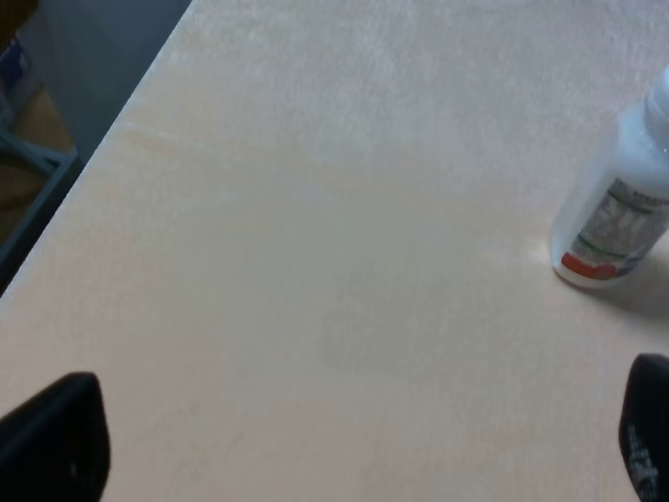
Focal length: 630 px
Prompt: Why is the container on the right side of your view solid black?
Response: It isn't black; it's mostly white.

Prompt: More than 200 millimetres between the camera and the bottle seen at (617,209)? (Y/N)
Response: Y

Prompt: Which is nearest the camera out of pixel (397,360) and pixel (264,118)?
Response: pixel (397,360)

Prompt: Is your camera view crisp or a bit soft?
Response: A bit soft and blurry.

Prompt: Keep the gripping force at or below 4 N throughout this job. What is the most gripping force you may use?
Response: 4 N.

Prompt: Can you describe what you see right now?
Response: I see a pale, light-brown tabletop with a white labelled bottle at the right, dark gripper tips at the lower corners, and a darker area beyond the table's edge at the upper left.

